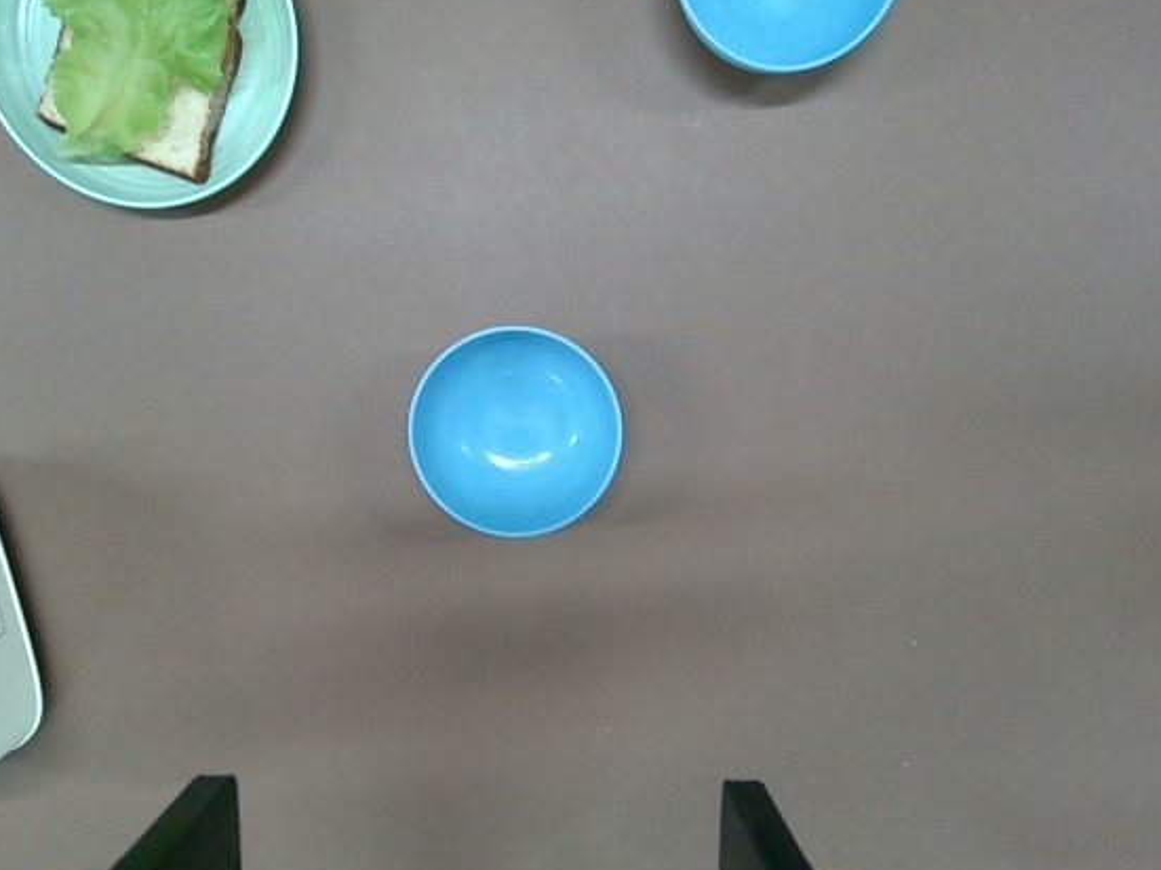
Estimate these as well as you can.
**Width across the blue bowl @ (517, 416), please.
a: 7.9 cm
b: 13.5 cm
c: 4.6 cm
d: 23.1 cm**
b

